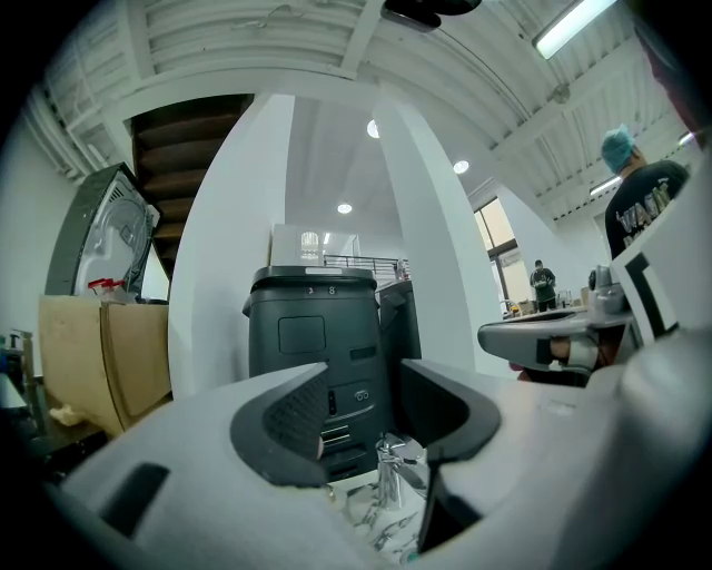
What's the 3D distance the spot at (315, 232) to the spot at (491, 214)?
6.25 m
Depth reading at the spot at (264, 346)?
0.51 m
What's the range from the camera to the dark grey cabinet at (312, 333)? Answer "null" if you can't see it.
0.56 m
